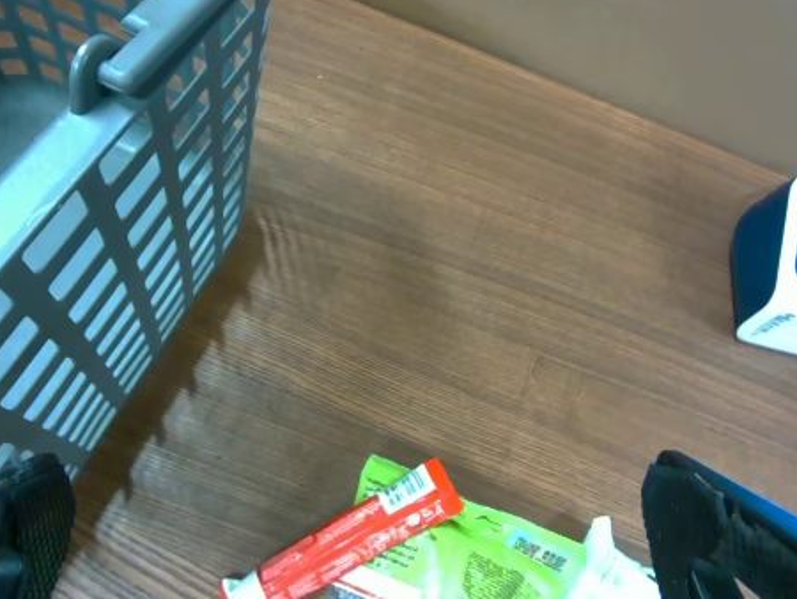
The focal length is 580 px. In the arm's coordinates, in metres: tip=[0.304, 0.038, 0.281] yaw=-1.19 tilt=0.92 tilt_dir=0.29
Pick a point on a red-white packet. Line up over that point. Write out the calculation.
Red-white packet: pixel (417, 504)
Where the gripper would land: (298, 542)
Offset right in the image ≈ 0.067 m
Offset up in the image ≈ 0.022 m
Image right, in the arm's axes = (cos(yaw), sin(yaw)) = (cos(-1.19), sin(-1.19)) = (0.372, -0.928)
Image up, in the arm's axes = (-sin(yaw), cos(yaw)) = (0.928, 0.372)
Move = offset right * image right + offset up * image up = 0.067 * (0.372, -0.928) + 0.022 * (0.928, 0.372) = (0.045, -0.054) m
New position = tip + move = (0.304, 0.038) + (0.045, -0.054) = (0.349, -0.016) m
Distance to move = sqrt(0.045^2 + (-0.054)^2) = 0.070 m
Lined up to begin with (within 0.02 m)? 0.070 >= 0.02, so no
